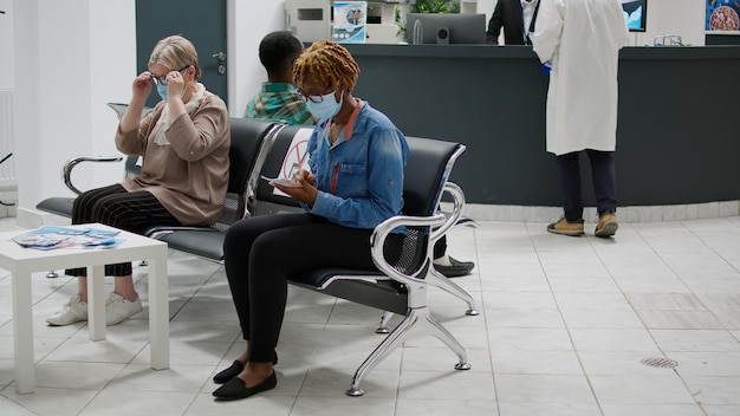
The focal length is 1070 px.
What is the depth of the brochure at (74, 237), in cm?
354.9
